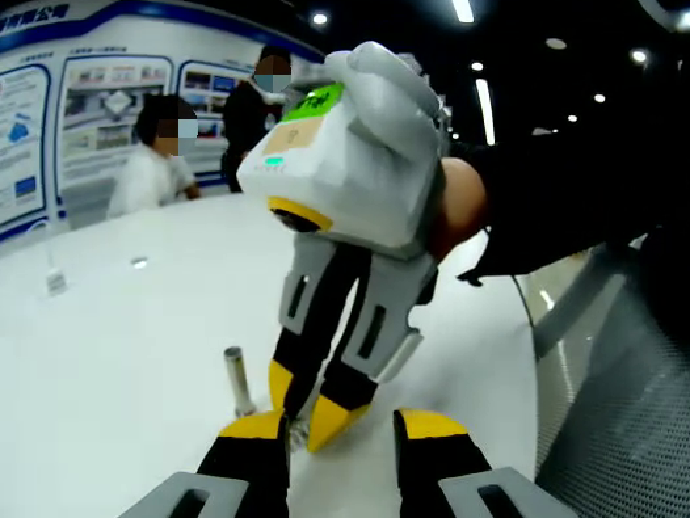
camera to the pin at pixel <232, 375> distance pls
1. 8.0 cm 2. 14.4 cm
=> 2. 14.4 cm
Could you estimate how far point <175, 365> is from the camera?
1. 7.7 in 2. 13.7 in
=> 1. 7.7 in
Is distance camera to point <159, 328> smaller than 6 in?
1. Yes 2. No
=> 2. No
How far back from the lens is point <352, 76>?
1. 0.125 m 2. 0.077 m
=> 2. 0.077 m
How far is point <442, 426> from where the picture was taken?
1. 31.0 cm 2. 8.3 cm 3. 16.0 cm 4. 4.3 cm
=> 2. 8.3 cm
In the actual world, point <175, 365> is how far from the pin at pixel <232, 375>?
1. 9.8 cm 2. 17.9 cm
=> 1. 9.8 cm
